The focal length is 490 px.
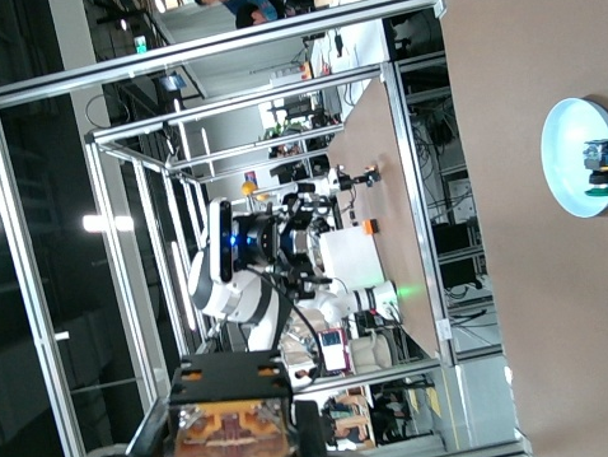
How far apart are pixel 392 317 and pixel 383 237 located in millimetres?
424

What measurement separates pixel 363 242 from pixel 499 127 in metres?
1.796

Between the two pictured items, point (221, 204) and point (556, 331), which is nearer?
point (221, 204)

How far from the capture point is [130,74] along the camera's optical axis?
1.243 metres

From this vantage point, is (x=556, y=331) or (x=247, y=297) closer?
(x=247, y=297)

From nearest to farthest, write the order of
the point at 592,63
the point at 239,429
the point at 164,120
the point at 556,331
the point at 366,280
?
1. the point at 239,429
2. the point at 592,63
3. the point at 556,331
4. the point at 164,120
5. the point at 366,280

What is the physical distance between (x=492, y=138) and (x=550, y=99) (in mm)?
249

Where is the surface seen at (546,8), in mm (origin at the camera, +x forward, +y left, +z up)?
(827, -388, 353)

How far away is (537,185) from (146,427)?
97.3 centimetres

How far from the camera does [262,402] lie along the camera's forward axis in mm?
134

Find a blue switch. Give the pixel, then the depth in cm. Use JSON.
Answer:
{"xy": [598, 154], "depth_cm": 73.0}

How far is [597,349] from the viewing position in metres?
0.867

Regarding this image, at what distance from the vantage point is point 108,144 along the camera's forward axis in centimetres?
212.7

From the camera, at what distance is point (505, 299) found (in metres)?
1.213

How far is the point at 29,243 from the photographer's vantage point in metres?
1.275

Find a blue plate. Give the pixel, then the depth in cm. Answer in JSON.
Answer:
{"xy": [570, 157], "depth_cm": 81.4}

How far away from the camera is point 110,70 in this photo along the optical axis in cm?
122.6

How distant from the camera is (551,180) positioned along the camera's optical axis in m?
0.866

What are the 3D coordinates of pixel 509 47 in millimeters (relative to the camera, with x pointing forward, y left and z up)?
(963, -385, 339)
